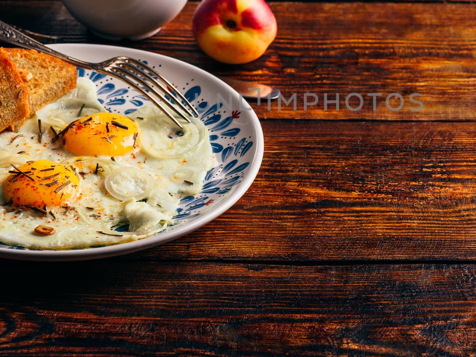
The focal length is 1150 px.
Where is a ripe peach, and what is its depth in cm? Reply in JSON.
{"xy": [234, 25], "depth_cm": 80.8}
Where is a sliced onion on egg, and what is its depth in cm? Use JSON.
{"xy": [168, 134], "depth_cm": 72.2}
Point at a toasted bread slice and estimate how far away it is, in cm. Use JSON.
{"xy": [42, 77], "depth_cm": 73.6}
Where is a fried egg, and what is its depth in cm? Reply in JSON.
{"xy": [88, 173], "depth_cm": 68.2}
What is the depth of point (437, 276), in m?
0.664
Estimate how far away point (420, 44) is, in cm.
85.4
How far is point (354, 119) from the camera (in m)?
0.778
